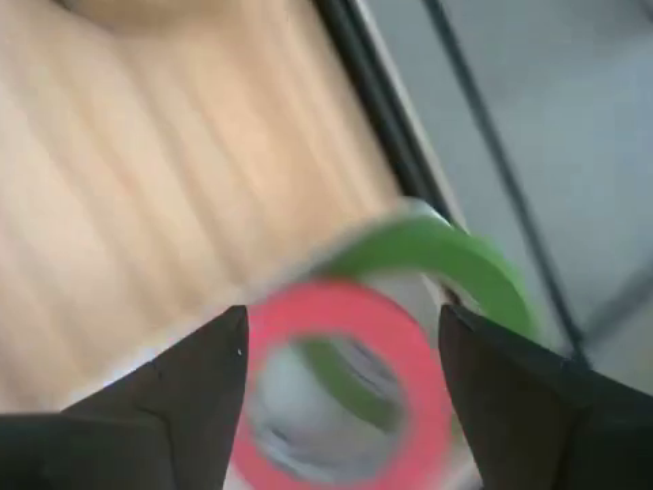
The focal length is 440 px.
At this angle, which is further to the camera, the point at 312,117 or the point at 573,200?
the point at 573,200

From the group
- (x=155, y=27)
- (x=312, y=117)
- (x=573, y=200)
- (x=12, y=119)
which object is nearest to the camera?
(x=12, y=119)

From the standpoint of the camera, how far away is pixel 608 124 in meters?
1.801

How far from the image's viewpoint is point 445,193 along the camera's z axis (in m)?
0.316

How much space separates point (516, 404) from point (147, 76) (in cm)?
24.8

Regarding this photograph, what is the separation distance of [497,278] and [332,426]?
121 mm

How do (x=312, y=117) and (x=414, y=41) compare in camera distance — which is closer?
(x=312, y=117)

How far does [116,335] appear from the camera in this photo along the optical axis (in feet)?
0.750

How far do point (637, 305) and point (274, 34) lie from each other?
6.639ft

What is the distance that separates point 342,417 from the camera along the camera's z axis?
246mm

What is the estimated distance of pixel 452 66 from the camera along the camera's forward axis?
146.4cm

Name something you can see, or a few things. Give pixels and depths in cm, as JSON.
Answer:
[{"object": "green tape", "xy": [448, 266], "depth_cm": 21.0}]

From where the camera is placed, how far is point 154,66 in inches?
9.72

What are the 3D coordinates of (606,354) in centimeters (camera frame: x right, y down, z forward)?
(105.4, 41.4, 169.6)

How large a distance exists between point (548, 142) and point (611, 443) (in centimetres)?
180.8

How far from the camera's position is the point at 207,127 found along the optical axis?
25.8 cm

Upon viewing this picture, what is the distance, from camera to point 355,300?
20.7 cm

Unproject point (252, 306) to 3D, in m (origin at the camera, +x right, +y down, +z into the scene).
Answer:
(-0.035, 0.029, 0.206)
